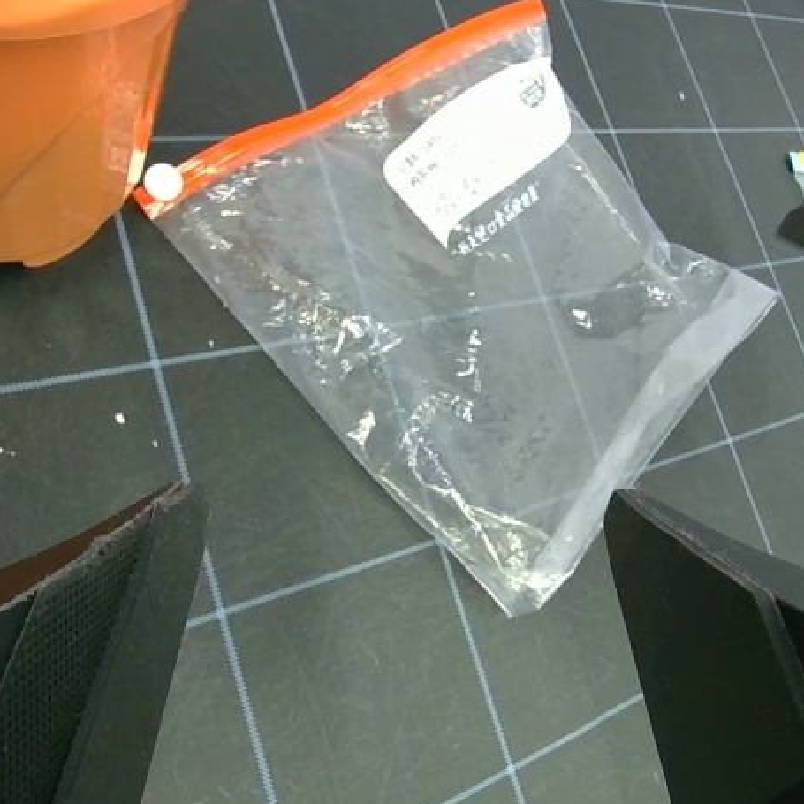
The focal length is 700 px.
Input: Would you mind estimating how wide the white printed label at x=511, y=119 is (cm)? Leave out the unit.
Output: 5.5
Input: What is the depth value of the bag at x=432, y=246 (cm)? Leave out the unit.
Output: 37.0
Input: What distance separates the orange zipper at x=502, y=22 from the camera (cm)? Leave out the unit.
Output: 38.4
